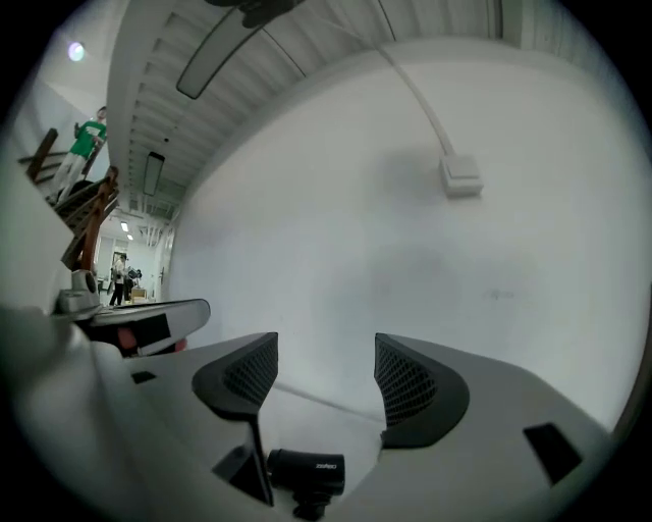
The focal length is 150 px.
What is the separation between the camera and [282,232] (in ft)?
1.76

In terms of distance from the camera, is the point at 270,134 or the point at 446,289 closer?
the point at 446,289

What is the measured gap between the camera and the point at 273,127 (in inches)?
29.25

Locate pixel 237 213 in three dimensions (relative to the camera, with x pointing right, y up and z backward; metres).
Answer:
(-0.476, 0.244, -0.744)

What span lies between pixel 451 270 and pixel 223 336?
3.189 ft

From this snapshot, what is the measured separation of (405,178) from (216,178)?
58.50 inches

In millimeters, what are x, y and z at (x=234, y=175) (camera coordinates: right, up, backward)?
(-617, 560, -873)

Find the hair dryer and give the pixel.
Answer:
(306,475)

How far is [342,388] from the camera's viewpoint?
1.130 feet

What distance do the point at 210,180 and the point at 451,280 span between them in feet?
6.17

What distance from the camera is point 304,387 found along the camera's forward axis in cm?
39.9

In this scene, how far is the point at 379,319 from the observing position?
337 mm

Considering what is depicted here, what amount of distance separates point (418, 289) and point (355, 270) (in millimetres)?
156

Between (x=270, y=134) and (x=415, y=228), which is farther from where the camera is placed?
(x=270, y=134)

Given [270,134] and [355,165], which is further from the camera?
[270,134]

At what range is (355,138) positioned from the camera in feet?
1.45

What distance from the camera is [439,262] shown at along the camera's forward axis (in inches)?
11.47

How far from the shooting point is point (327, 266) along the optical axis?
0.43 metres
